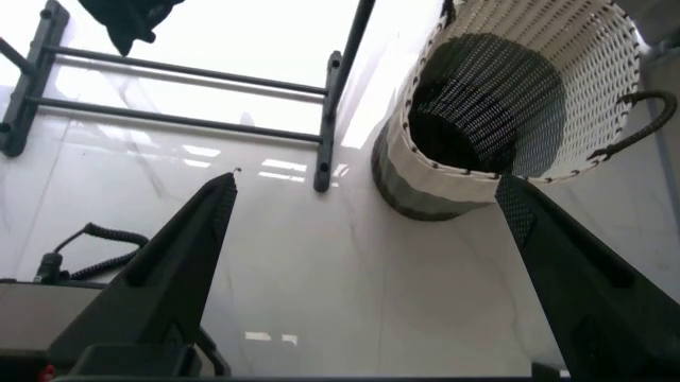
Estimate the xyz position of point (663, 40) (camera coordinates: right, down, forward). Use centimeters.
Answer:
(112.7, -52.0, 118.7)

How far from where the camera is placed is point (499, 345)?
2.904ft

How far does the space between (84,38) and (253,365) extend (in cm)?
90.6

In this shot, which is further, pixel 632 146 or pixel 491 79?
pixel 632 146

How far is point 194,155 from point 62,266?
0.366 meters

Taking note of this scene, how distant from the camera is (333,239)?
869mm

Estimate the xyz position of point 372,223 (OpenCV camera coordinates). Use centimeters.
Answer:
(8.9, 8.4, 89.9)

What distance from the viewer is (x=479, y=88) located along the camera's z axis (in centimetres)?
87.5

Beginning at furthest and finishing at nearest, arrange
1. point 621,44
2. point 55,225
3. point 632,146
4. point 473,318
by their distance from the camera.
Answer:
point 632,146 > point 473,318 > point 55,225 > point 621,44

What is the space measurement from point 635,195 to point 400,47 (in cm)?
88.2

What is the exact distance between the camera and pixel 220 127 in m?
0.864

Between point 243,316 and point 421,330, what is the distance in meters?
0.432

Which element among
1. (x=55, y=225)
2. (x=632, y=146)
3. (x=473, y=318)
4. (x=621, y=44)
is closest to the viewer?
(x=621, y=44)

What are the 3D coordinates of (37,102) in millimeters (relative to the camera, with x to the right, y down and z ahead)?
(-694, -204, 788)

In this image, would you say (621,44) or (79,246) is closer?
(621,44)

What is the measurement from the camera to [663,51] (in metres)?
1.194

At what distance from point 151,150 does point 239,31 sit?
1.341ft

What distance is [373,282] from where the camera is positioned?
862 millimetres

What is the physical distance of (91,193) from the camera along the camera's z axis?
782mm

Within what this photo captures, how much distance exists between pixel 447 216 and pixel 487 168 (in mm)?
191

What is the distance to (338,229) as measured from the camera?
34.56 inches

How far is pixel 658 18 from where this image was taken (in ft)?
3.716

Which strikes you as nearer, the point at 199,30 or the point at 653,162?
the point at 199,30
